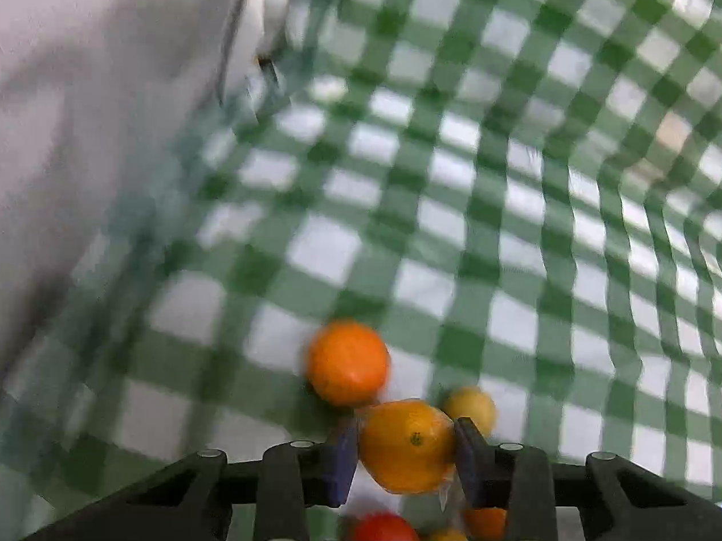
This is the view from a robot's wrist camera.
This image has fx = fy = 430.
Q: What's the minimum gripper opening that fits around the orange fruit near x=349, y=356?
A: about 4.5 cm
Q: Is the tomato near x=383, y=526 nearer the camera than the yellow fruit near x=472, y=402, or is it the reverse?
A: the tomato
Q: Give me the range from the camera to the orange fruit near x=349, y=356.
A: about 22.4 cm
